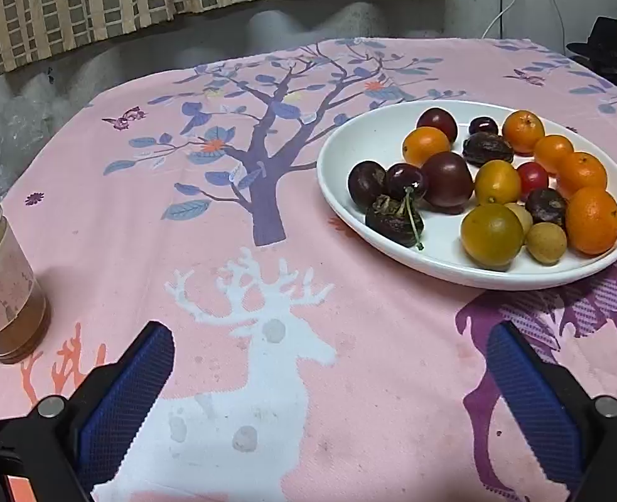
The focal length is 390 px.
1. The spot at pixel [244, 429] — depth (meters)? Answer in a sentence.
The spot at pixel [244, 429] has a depth from the camera of 0.174 m.
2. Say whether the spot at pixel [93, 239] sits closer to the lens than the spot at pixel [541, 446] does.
no
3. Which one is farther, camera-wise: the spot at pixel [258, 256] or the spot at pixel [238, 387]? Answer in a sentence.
In terms of distance to the camera, between the spot at pixel [258, 256] and the spot at pixel [238, 387] the larger belongs to the spot at pixel [258, 256].
